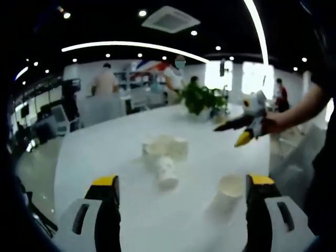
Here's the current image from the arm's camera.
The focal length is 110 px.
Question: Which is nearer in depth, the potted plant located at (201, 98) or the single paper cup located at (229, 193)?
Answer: The single paper cup.

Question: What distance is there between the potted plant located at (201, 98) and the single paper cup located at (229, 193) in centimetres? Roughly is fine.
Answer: 67 centimeters.

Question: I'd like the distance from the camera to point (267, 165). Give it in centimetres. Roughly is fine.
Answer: 37 centimeters.

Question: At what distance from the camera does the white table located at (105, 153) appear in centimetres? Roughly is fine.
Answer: 45 centimeters.

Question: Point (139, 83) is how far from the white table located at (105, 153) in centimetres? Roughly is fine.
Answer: 510 centimeters.

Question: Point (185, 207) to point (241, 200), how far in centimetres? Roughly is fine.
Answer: 17 centimeters.

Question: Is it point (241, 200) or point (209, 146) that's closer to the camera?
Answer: Point (241, 200).

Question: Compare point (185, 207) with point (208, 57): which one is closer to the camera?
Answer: Point (185, 207).

